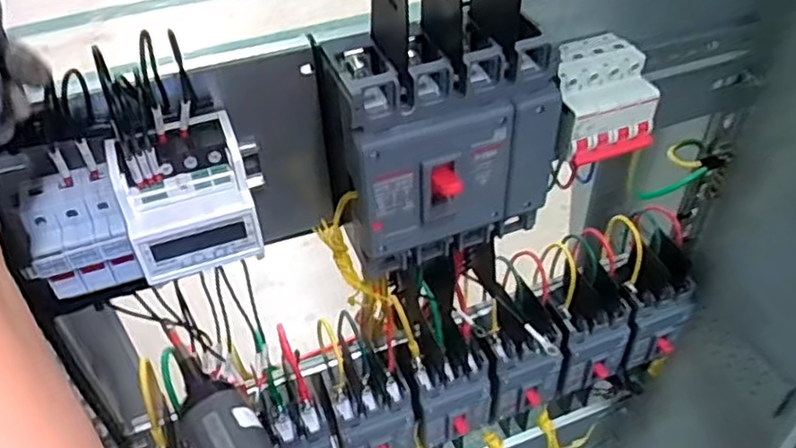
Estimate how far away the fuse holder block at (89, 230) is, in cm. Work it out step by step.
Edge pixels: (58, 173), (91, 293)
Actual size ≈ 7.6 cm
Apparent size = √((91 − 58)² + (293 − 173)²) = 124 px
Focal length ≈ 660 px
Depth = focal length × actual size / apparent size = 660 × 7.6 / 124 = 40.5 cm
